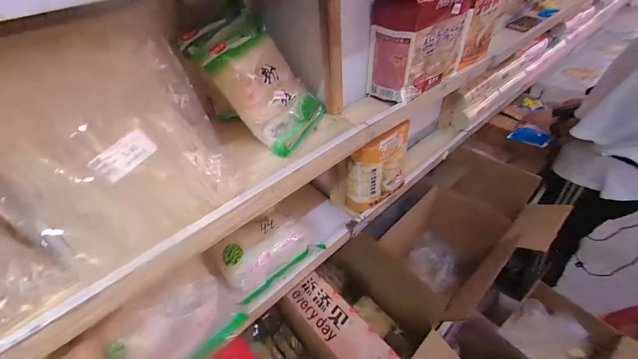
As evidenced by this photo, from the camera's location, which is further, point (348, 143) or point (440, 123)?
point (440, 123)

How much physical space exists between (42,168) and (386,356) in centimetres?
59.4

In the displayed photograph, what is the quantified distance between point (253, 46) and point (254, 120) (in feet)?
0.368

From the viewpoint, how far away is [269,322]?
757 millimetres

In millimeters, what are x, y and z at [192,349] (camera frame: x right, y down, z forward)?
(-194, 262, 413)

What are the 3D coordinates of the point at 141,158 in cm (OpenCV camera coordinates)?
(-19.4, -2.3, 29.3)

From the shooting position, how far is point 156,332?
0.393 metres

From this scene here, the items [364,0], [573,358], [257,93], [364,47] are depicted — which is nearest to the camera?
[257,93]

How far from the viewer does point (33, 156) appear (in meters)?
0.262

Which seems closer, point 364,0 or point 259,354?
point 364,0

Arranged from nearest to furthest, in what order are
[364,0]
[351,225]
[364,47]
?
[364,0] → [364,47] → [351,225]

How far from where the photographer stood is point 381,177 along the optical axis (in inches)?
26.78

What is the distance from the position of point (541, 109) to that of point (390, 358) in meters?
1.079

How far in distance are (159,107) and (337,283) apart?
71.6 cm

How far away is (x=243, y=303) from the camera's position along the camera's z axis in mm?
523

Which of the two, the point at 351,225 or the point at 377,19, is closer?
the point at 377,19

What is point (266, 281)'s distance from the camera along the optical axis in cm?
55.1

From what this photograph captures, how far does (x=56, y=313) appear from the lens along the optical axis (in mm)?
271

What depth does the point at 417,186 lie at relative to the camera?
0.923m

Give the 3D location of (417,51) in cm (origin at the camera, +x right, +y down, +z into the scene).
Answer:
(17.9, -23.4, 49.0)

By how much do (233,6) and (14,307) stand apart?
0.514 m

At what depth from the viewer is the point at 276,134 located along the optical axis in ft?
1.562

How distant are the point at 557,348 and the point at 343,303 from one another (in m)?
0.871
